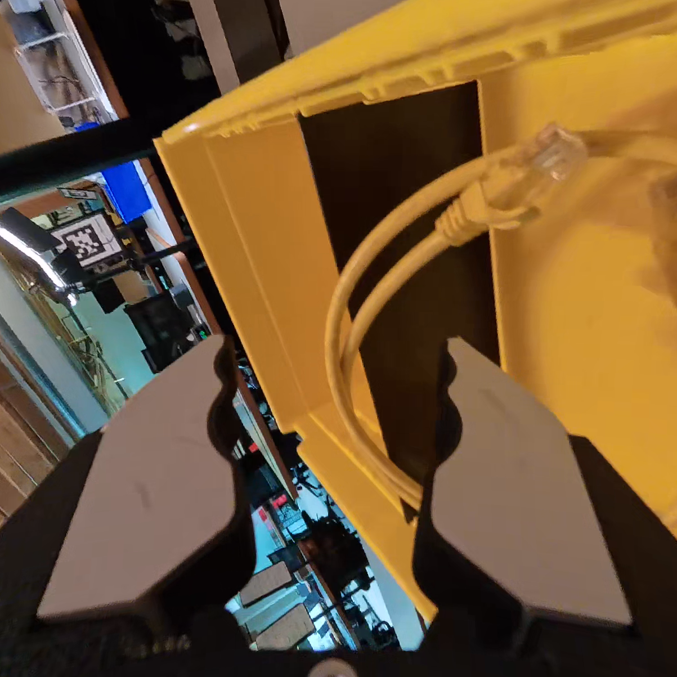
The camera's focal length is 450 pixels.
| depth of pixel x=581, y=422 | 0.200 m |
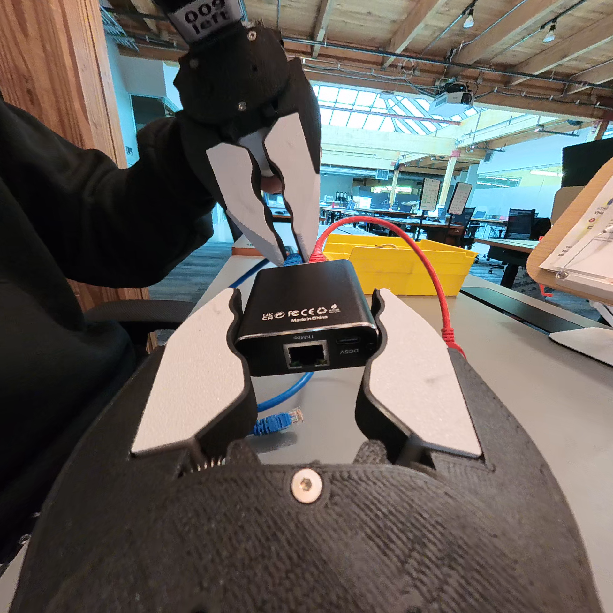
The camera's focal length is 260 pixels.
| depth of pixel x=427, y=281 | 0.558 m |
